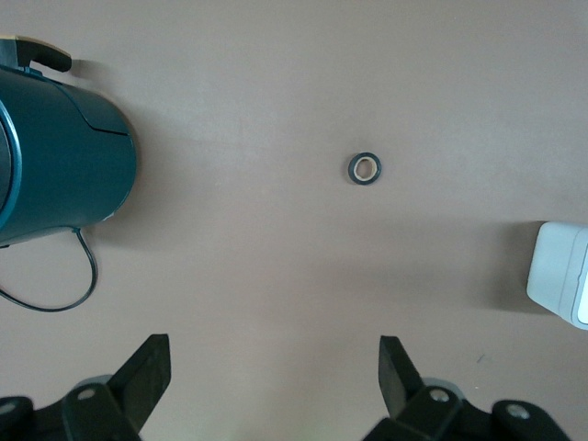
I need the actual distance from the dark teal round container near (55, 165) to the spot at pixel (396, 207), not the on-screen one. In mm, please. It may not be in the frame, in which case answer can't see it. 491
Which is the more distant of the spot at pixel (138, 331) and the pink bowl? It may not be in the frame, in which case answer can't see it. can't see it
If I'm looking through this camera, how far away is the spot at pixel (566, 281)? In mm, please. 521
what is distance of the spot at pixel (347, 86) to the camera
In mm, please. 579
